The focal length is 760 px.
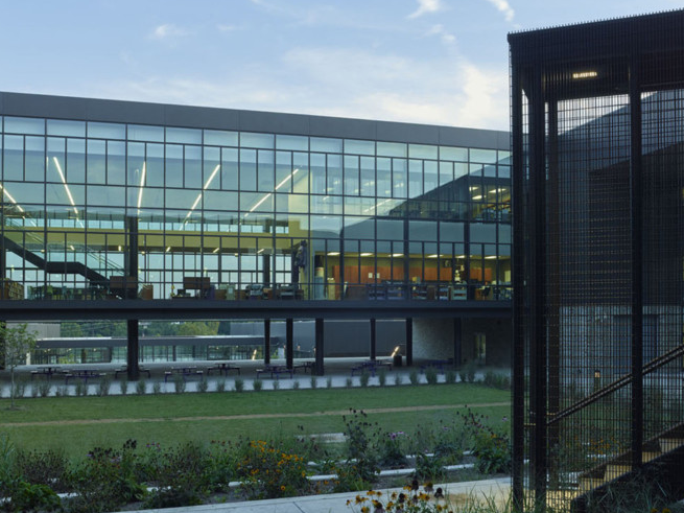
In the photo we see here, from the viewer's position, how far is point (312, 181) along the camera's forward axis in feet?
119

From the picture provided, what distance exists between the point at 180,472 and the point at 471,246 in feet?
101

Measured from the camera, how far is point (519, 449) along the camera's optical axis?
26.1 feet

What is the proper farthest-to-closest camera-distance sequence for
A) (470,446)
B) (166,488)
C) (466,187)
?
(466,187), (470,446), (166,488)

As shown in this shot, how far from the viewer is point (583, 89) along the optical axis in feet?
26.8

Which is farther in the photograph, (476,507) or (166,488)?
(166,488)

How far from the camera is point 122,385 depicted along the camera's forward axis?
87.2 feet

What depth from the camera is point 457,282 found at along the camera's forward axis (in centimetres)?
3639

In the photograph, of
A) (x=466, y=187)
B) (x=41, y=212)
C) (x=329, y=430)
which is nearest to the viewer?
(x=329, y=430)

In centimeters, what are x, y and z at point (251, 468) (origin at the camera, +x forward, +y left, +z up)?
(967, 115, -270)

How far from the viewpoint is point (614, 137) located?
309 inches

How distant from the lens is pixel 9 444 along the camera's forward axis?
10.6m

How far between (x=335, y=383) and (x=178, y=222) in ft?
36.7

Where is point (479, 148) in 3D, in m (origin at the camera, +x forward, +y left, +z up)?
(39.45, -7.20, 5.59)

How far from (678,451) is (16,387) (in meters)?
22.9

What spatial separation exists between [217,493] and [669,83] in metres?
7.02

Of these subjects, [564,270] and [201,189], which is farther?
[201,189]

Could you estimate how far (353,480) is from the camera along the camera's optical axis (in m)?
9.56

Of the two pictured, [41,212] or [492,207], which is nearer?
[41,212]

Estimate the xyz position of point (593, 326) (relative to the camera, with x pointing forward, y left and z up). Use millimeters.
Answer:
(7707, -2581, -717)

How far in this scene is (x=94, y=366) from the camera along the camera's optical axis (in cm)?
3780

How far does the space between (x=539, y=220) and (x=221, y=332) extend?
44670 mm

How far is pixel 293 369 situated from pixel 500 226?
13112 mm
